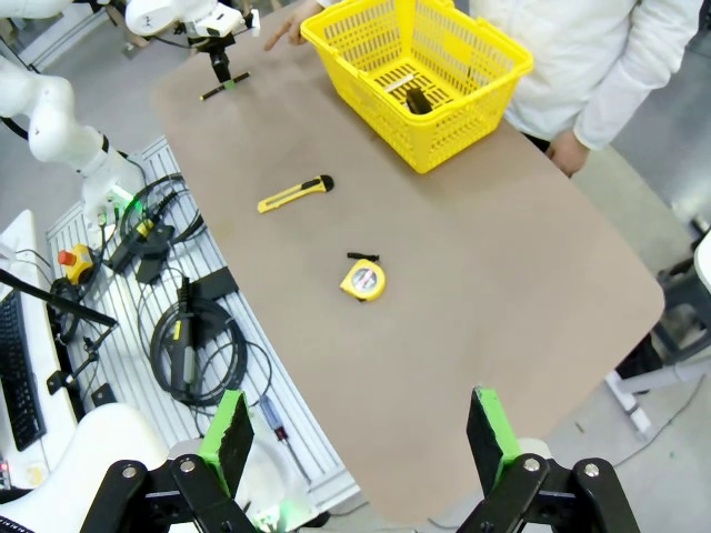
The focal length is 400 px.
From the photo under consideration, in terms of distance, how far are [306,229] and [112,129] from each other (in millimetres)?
2356

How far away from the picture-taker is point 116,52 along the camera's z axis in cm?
267.1

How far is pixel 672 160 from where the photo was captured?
1642 millimetres

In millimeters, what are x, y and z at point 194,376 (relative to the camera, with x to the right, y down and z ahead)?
(-318, 200, 739)

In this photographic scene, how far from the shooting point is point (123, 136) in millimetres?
2175

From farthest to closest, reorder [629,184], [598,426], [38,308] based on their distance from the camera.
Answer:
[629,184], [598,426], [38,308]

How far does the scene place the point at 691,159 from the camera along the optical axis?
162.3 centimetres

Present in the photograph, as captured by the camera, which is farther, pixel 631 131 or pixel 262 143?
pixel 631 131

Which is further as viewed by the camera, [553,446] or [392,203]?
[553,446]

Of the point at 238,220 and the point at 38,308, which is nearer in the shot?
the point at 238,220

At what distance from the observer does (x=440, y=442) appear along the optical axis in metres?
0.538

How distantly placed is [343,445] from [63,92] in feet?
2.868

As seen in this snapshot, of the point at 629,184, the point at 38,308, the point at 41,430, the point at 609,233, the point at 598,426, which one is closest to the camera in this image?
the point at 609,233

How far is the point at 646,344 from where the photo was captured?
4.242ft

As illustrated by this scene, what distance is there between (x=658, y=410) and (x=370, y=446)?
1.465m

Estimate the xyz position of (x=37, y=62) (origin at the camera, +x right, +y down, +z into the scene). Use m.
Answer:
(-3.425, -2.294, 2.878)

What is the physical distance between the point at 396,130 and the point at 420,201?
129 millimetres

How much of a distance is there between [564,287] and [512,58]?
1.259ft

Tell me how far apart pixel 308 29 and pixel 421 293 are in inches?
20.12

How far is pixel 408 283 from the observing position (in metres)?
0.629

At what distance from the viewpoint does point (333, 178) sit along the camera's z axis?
28.37 inches

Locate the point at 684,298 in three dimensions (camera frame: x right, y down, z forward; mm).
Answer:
(1143, 77, 1067)

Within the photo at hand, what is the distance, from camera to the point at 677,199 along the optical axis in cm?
157.1
